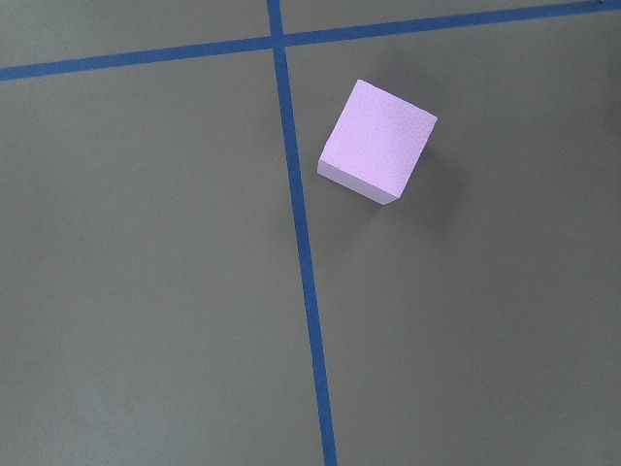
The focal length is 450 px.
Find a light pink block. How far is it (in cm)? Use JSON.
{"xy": [375, 143], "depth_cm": 30.0}
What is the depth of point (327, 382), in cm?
36.6
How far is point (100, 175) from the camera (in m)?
0.363
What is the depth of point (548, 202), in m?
0.369
